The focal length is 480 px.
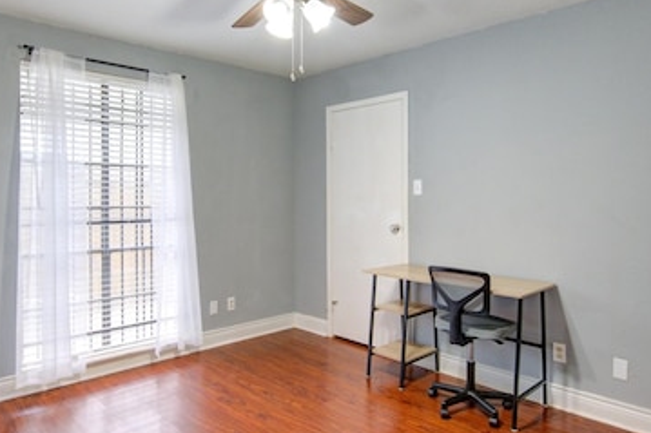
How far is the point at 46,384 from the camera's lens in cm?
322

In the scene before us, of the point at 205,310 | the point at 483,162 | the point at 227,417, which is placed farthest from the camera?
the point at 205,310

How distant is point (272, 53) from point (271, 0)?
188 centimetres

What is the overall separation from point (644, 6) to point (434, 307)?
2.22 metres

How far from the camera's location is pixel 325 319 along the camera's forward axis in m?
4.63

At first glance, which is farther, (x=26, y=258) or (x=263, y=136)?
(x=263, y=136)

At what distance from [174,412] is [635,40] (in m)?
3.48

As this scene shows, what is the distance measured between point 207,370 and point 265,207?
1603 millimetres

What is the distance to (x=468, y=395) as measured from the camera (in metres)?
3.11

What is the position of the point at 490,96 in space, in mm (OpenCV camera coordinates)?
(1143, -847, 3457)

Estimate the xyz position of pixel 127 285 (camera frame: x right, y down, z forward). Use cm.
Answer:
(-154, 53, 366)

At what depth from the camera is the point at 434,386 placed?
3.26 m

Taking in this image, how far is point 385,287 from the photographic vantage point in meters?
4.17

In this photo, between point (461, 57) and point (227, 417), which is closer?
point (227, 417)

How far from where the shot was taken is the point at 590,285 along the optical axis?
306 centimetres

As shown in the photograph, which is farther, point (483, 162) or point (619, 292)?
point (483, 162)

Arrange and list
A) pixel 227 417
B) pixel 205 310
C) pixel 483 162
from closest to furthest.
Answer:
pixel 227 417
pixel 483 162
pixel 205 310

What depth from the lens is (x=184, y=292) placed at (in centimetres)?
388

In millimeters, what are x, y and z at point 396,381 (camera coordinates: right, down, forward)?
(487, 1173, 3567)

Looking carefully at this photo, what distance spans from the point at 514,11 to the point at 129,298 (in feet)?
11.1

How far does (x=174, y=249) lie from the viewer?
3.85 meters

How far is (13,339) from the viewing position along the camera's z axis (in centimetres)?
309

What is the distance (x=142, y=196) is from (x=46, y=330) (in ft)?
3.82
